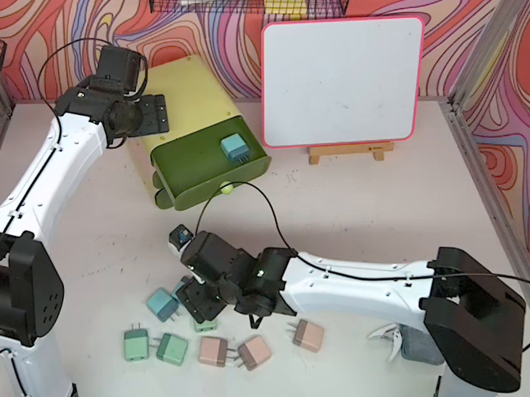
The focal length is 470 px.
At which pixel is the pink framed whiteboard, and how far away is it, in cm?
(326, 81), 102.3 cm
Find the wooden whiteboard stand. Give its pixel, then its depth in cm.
(379, 147), 106.2 cm
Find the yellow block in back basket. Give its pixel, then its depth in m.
(296, 7), 0.844 m
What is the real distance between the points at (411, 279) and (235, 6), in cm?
75.1
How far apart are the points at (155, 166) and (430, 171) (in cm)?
64.5
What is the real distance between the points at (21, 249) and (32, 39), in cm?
77.7
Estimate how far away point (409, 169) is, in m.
1.097
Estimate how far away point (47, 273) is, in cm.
49.5
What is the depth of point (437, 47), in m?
1.149
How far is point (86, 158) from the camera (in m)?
0.580
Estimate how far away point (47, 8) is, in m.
1.053
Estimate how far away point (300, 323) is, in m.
0.851
